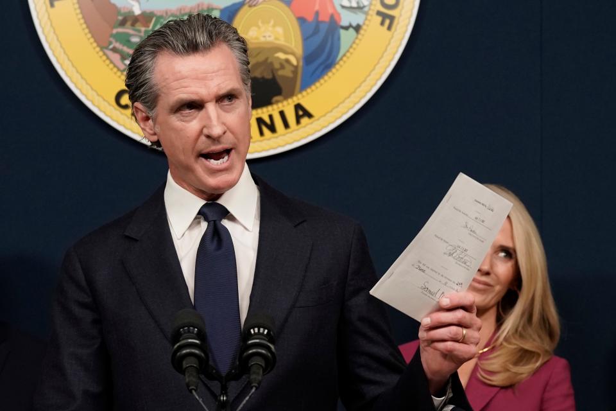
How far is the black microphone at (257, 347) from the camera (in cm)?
454.7
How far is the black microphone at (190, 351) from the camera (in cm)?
454.1
